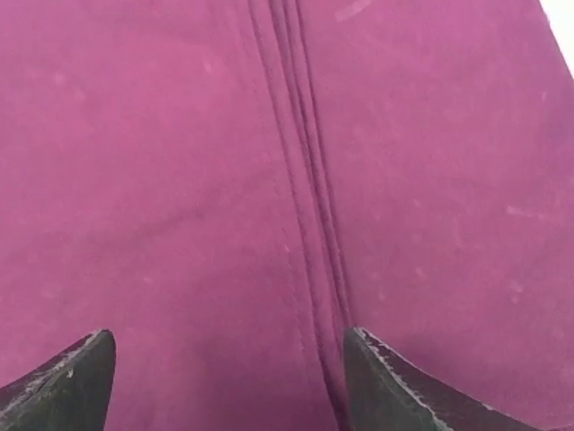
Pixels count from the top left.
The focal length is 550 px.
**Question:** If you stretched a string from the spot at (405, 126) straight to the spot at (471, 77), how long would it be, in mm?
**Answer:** 27 millimeters.

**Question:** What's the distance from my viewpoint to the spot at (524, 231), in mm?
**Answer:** 170 millimeters.

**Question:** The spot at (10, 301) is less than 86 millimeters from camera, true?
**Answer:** No.

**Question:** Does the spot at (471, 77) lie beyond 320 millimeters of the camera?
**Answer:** No.

